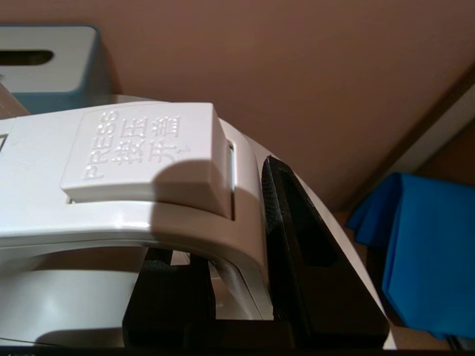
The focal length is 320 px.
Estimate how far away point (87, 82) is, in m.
0.31
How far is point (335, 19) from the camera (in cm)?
35.6
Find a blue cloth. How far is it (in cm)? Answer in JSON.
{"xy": [448, 226], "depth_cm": 49.8}
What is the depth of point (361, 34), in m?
0.38
